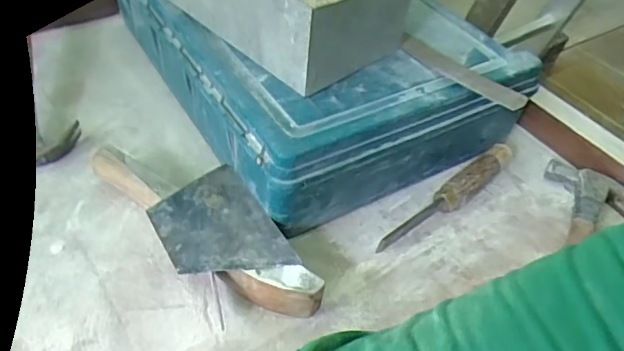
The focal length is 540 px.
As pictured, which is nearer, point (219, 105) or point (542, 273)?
point (542, 273)

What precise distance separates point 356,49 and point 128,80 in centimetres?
34.4

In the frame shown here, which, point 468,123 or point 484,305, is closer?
point 484,305

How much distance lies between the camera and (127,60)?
74.2 cm

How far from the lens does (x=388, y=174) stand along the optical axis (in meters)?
0.547

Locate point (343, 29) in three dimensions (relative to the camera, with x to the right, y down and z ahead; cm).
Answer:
(2.8, -13.1, 48.6)

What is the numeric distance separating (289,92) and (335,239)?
5.98 inches

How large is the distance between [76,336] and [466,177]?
40.0 centimetres

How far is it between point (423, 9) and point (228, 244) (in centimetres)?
36.9

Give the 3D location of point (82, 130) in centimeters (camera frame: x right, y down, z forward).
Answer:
(-26.8, -5.3, 63.2)

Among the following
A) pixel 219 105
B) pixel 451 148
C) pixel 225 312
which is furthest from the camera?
pixel 451 148

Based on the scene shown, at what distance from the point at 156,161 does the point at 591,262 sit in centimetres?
45.9

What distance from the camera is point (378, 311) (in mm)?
484

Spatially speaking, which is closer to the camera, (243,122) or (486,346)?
(486,346)

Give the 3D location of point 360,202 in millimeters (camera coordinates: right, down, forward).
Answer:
(50, 28, 560)

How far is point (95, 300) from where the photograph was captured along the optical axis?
47.5cm

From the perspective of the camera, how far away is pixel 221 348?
0.450 m

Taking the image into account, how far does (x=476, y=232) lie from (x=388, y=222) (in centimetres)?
9.2

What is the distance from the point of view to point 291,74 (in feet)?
1.649

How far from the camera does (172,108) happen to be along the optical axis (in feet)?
2.163

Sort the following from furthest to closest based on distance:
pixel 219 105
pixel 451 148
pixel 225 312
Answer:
pixel 451 148 → pixel 219 105 → pixel 225 312

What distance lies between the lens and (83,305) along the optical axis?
471 mm

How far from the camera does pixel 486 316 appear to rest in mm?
276
